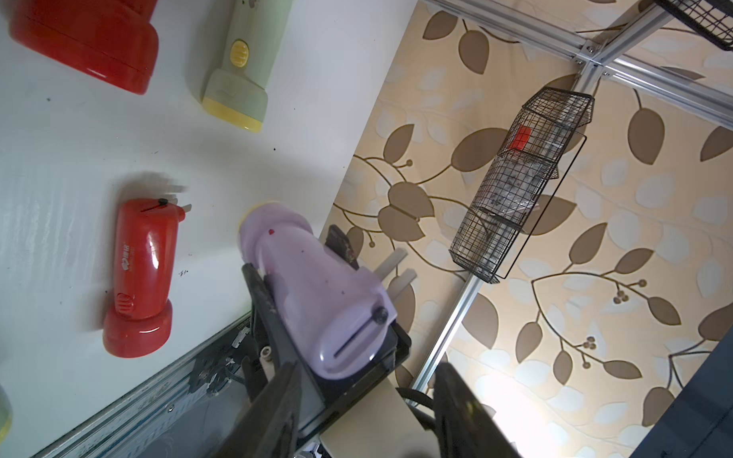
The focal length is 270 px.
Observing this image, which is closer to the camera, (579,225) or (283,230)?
(283,230)

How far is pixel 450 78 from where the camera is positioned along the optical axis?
26.20 inches

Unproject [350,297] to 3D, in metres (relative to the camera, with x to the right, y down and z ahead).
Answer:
(-0.006, 0.025, 0.107)

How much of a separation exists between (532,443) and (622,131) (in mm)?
769

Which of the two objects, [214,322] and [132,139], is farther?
[214,322]

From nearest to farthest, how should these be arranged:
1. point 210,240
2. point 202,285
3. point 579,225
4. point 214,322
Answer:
point 210,240 < point 202,285 < point 214,322 < point 579,225

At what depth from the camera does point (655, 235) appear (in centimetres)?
60.8

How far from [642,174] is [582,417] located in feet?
1.910

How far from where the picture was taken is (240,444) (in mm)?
61

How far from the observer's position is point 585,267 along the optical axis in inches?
25.38

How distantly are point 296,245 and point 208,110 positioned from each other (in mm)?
145

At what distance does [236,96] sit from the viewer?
20.4cm

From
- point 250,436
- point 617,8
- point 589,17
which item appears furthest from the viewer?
point 589,17

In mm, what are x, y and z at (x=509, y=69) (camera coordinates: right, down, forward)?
(345, -361, 636)

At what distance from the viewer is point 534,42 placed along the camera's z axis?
607mm

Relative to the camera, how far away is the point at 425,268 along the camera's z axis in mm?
734

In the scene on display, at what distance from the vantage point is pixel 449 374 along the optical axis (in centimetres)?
8.5

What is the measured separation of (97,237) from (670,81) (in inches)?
37.24

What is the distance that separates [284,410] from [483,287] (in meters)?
0.711

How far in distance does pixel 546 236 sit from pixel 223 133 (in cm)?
71.4

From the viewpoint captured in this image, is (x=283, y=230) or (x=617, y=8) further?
(x=617, y=8)

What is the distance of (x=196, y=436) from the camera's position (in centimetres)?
51.6

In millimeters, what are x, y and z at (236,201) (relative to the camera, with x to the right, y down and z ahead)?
(-153, -31, 315)
